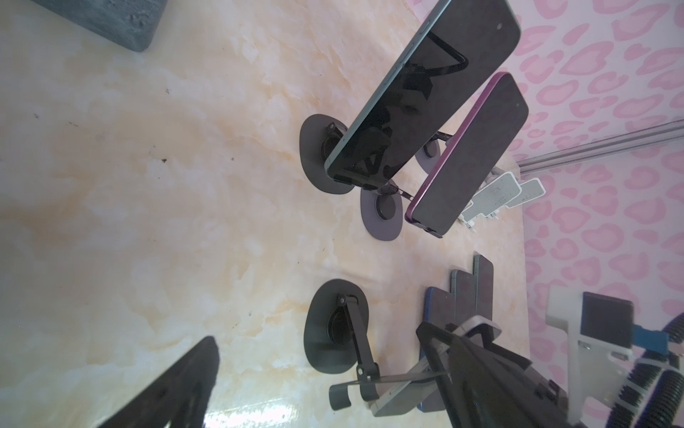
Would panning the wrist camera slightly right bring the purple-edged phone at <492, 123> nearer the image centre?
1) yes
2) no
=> 1) yes
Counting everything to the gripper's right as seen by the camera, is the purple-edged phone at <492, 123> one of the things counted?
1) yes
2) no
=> 1) yes
